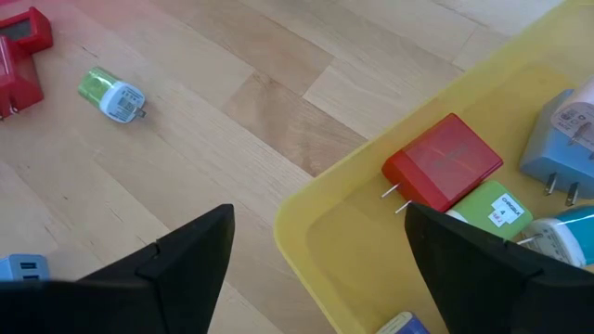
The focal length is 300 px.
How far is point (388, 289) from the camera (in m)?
0.191
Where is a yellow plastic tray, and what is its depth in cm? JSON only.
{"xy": [339, 228], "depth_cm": 20.6}
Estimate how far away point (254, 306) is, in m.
0.194
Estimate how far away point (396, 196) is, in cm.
20.9
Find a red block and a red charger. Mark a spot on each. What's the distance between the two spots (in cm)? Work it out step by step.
Red block: pixel (21, 93), depth: about 24.8 cm
Red charger: pixel (436, 170), depth: about 18.2 cm
Gap across the image: about 32.1 cm
Depth gap = 24.8 - 18.2 = 6.6 cm
Distance = sqrt(gap across the image^2 + depth gap^2) = sqrt(32.1^2 + 6.6^2) = 32.8 cm
